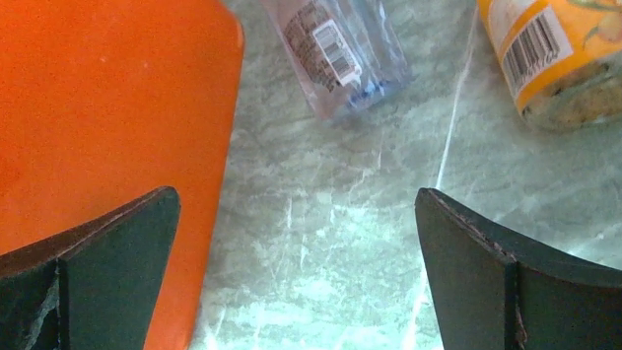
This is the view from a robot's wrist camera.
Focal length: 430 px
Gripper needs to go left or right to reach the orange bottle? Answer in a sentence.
I'm going with right.
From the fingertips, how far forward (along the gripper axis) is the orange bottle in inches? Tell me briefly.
Close to 1.6 inches.
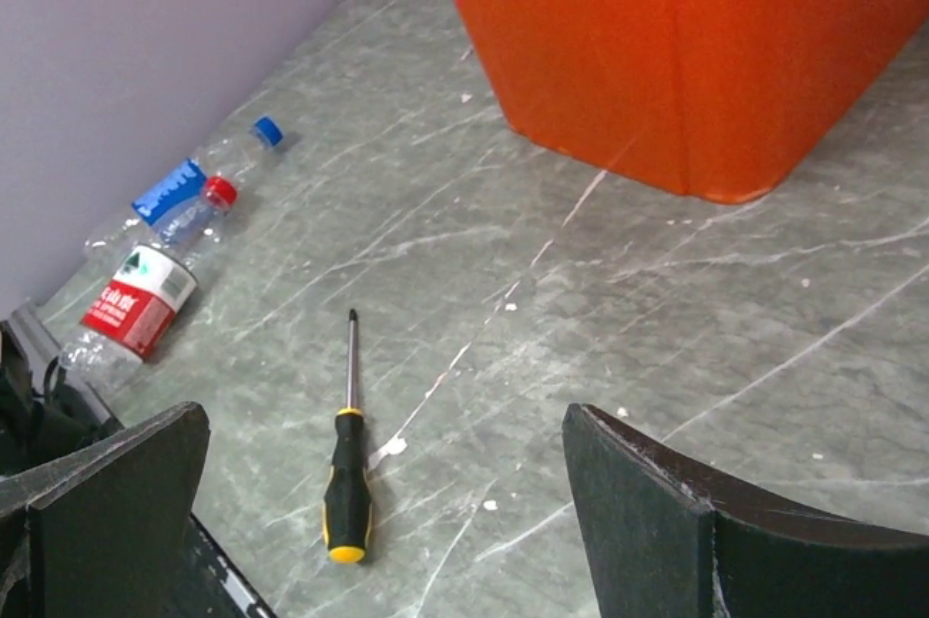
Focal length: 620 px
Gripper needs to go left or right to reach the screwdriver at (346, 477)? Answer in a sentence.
I'm going with left.
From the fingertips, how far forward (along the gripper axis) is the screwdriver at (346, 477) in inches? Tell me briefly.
Close to 3.9 inches.
